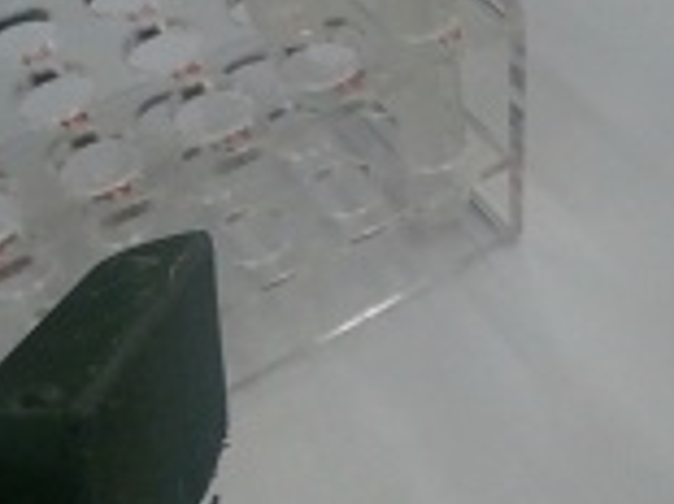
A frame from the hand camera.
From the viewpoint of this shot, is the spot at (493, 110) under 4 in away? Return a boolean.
false
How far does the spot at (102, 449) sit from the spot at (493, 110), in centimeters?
about 15.3 cm
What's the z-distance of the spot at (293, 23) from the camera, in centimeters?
about 19.5 cm
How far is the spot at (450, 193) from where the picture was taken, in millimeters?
about 224 mm
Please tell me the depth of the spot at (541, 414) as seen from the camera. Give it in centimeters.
about 21.1 cm
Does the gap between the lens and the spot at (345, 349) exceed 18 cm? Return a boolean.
true
